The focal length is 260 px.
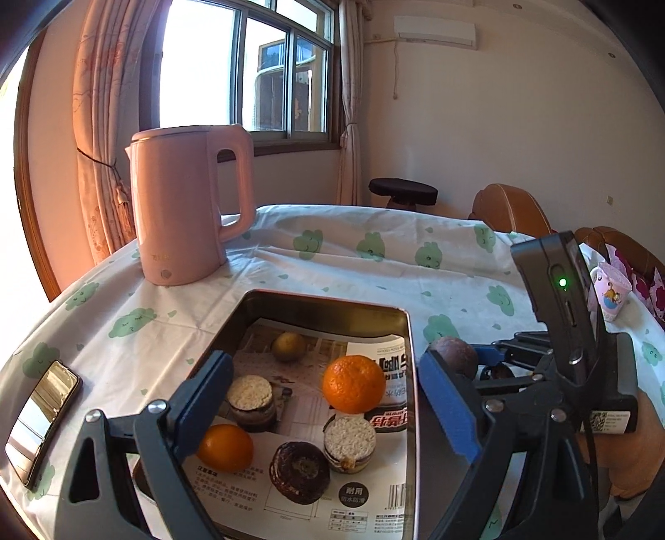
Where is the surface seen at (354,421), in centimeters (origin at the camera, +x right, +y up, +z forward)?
(1.8, -8.6, 14.2)

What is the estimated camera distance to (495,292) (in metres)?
0.322

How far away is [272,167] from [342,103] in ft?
3.636

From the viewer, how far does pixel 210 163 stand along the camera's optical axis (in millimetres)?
285

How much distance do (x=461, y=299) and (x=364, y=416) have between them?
220 millimetres

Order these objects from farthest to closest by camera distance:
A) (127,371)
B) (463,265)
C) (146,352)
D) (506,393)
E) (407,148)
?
(407,148), (463,265), (146,352), (127,371), (506,393)

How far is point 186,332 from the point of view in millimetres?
238

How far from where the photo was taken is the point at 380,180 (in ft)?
6.805

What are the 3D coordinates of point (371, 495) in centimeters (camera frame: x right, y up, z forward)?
(2.9, -13.5, 11.8)

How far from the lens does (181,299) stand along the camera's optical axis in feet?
0.944

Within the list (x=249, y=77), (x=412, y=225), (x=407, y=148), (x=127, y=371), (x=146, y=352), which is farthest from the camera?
(x=407, y=148)

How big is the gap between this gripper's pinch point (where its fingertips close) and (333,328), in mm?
114

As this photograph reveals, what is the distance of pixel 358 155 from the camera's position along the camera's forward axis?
2139 millimetres

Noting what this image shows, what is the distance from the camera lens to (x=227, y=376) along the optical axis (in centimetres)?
10.4

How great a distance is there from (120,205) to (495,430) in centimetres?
97.4

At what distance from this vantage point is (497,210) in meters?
1.254

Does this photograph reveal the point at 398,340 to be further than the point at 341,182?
No

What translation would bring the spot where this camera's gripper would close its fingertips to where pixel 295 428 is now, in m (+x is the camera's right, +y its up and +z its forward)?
(-0.021, -0.070, 0.033)

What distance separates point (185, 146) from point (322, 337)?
0.909 ft

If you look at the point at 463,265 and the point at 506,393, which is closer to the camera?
the point at 506,393

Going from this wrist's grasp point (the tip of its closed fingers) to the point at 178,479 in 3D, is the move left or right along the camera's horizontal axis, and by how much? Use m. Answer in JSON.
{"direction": "left", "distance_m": 0.037}

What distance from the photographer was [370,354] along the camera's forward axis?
0.225m

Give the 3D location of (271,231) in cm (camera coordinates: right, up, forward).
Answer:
(-8.6, 8.5, 39.5)

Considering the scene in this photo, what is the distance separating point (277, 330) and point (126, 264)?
290 millimetres

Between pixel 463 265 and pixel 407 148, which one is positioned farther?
pixel 407 148

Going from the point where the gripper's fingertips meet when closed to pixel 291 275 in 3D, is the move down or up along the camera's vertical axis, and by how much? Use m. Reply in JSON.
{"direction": "up", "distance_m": 0.047}

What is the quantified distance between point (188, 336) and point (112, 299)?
0.531ft
